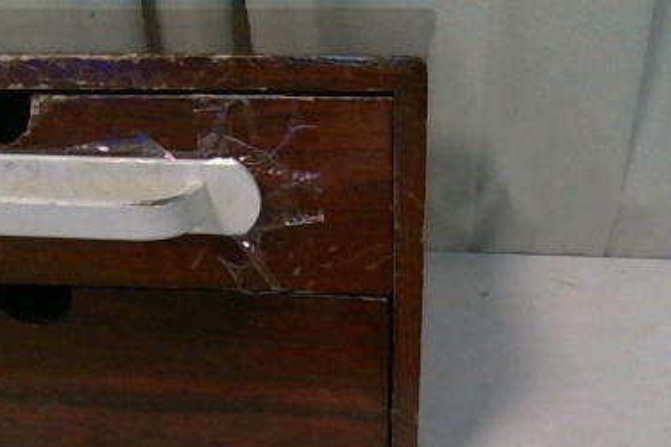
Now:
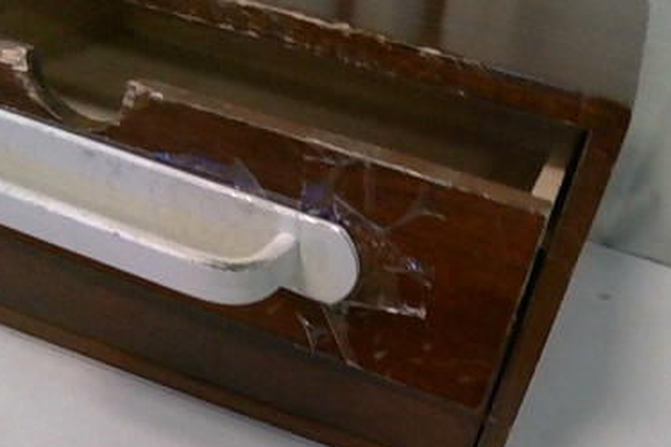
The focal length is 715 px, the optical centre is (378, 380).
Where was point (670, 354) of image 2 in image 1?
[558, 326]
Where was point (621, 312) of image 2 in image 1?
[503, 302]
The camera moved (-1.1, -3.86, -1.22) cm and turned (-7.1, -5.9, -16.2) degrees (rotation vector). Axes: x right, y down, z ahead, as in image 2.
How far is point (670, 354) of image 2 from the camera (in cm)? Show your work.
Match in image 1: (558, 326)
Lens distortion: small
Without the rotation = (558, 326) rotated by (7.1, 5.9, 16.2) degrees = (662, 299)
Shift in y = 299 − 354 = -55 px
Pixels from centre = 299 − 380 = -81 px
Depth = (focal length × move down − pixels from centre × move ahead) ÷ shift = (715 × (-3.86) − (-81) × (-1.22)) ÷ (-55) = (-2759.9 − 98.82) ÷ (-55) = -2858.72 ÷ (-55) = 52.0 cm
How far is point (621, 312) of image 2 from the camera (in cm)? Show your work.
Match in image 1: (503, 302)
Lens distortion: small
Without the rotation = (503, 302) rotated by (7.1, 5.9, 16.2) degrees = (613, 259)
Shift in y = 259 − 312 = -53 px
Pixels from centre = 259 − 380 = -121 px
Depth = (focal length × move down − pixels from centre × move ahead) ÷ shift = (715 × (-3.86) − (-121) × (-1.22)) ÷ (-53) = (-2759.9 − 147.62) ÷ (-53) = -2907.52 ÷ (-53) = 54.9 cm
